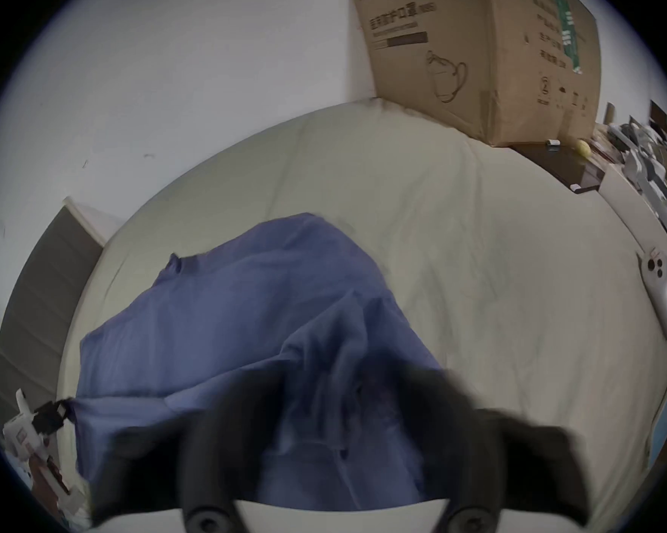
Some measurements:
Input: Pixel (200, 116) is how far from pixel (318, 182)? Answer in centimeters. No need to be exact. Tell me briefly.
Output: The distance of pixel (318, 182) from pixel (200, 116) is about 71 cm.
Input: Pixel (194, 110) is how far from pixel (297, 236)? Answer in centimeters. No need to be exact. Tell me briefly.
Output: The distance of pixel (297, 236) from pixel (194, 110) is about 78 cm.
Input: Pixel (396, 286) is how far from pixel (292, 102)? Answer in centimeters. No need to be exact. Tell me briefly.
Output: The distance of pixel (292, 102) from pixel (396, 286) is about 80 cm.
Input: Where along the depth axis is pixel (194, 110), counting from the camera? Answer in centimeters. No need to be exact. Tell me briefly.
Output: The distance from the camera to pixel (194, 110) is 54 cm.
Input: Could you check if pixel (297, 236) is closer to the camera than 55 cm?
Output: yep
